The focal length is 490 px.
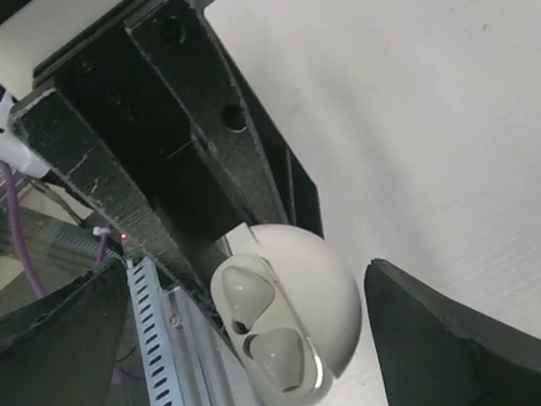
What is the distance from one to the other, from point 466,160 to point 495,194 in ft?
0.109

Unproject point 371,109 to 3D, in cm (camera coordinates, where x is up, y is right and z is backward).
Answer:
(7.8, 8.3, -40.7)

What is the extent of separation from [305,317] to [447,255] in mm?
240

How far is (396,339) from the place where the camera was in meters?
0.119

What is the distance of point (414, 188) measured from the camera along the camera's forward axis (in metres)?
0.362

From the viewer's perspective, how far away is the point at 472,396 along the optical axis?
0.080 m

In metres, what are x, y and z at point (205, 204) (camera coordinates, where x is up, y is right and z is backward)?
(-0.001, -0.027, -0.197)

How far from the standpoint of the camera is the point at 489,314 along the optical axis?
30.6cm

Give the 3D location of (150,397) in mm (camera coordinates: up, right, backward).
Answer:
(-177, -109, -433)

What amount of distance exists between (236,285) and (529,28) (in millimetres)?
327

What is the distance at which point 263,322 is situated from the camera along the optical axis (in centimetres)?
13.6

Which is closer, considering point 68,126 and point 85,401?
point 85,401

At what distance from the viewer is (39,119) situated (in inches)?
5.86

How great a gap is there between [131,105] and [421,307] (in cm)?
11.8

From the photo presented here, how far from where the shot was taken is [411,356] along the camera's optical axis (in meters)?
0.109

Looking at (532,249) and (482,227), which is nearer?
(532,249)

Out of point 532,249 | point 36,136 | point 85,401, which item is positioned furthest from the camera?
point 532,249

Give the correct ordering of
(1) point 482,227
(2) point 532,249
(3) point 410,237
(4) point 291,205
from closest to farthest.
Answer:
(4) point 291,205
(2) point 532,249
(1) point 482,227
(3) point 410,237

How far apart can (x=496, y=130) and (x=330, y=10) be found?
21.2cm

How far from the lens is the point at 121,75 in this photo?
163 mm

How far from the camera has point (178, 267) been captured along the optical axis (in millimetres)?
159

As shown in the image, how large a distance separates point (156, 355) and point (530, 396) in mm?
424
